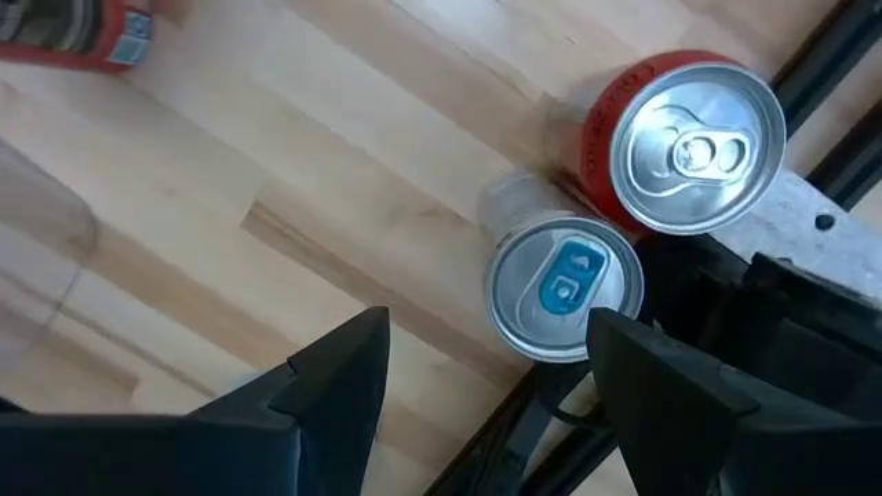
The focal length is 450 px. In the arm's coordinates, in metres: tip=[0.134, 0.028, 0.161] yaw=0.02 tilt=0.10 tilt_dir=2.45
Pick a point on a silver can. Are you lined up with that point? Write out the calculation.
Silver can: at (565, 269)
Spot straight below the gripper: (489, 269)
Gap right in the picture: about 0.025 m
Gap up in the picture: about 0.001 m
Picture right, in the arm's axes = (cos(yaw), sin(yaw)) = (cos(0.02), sin(0.02)) = (1.000, 0.020)
Picture up, in the arm's axes = (-sin(yaw), cos(yaw)) = (-0.020, 1.000)
Move = gap right * picture right + gap up * picture up = 0.025 * (1.000, 0.020) + 0.001 * (-0.020, 1.000) = (0.025, 0.002) m
New position = tip + move = (0.134, 0.028) + (0.025, 0.002) = (0.159, 0.030) m
Length of the move = sqrt(0.025^2 + 0.002^2) = 0.025 m
Lined up (within 0.02 m)? 0.025 >= 0.02, so no
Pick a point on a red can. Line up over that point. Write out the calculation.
Red can: at (87, 35)
Spot straight below the gripper: (489, 269)
Gap right in the picture: about -0.198 m
Gap up in the picture: about 0.087 m
Picture right, in the arm's axes = (cos(yaw), sin(yaw)) = (cos(0.02), sin(0.02)) = (1.000, 0.020)
Picture up, in the arm's axes = (-sin(yaw), cos(yaw)) = (-0.020, 1.000)
Move = gap right * picture right + gap up * picture up = -0.198 * (1.000, 0.020) + 0.087 * (-0.020, 1.000) = (-0.200, 0.083) m
New position = tip + move = (0.134, 0.028) + (-0.200, 0.083) = (-0.066, 0.111) m
Length of the move = sqrt((-0.200)^2 + 0.083^2) = 0.217 m
Lined up to begin with (within 0.02 m)? 0.217 >= 0.02, so no
